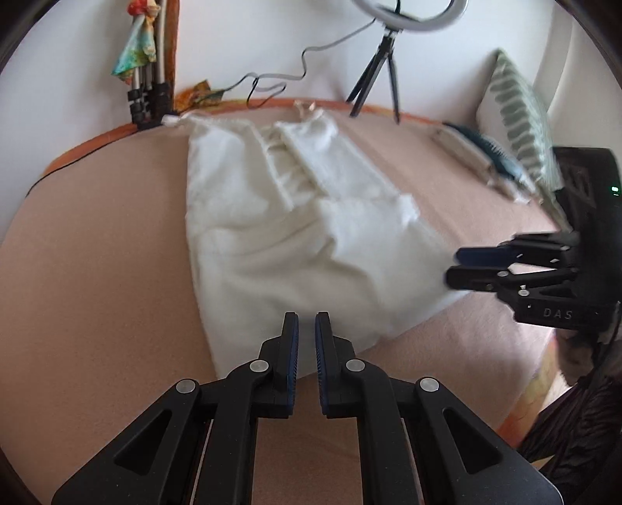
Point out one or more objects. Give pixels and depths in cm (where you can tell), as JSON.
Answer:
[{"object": "white strappy garment", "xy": [296, 233], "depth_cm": 16.4}, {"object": "peach blanket", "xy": [97, 272]}, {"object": "striped pillow", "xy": [521, 128]}, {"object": "tripod", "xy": [385, 48]}]

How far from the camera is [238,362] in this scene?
121mm

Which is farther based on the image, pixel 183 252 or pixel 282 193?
pixel 282 193

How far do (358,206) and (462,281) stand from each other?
10.8 cm

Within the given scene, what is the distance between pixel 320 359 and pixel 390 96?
2.229ft

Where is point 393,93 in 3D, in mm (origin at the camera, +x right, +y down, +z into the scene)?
(188, -353, 401)

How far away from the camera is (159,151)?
9.97 inches

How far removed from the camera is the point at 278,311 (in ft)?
0.45

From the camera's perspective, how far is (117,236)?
0.543ft

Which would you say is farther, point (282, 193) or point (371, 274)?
point (282, 193)

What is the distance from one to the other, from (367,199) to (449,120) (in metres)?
0.76

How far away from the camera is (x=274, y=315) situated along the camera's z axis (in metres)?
0.14

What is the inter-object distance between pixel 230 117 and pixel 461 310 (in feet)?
1.35

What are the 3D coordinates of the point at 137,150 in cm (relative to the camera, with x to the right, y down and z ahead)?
(-24.4, -15.4, 25.5)

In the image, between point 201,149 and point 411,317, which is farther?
point 201,149

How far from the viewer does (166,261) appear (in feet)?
0.52

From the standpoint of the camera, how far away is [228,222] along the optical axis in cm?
17.8

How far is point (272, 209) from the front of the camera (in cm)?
19.2
